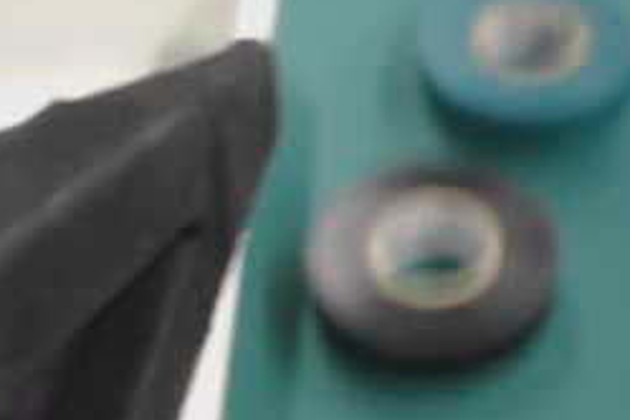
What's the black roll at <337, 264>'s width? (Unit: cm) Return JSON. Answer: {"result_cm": 7.0}
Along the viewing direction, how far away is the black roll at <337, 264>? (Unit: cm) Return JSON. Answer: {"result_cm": 45.0}
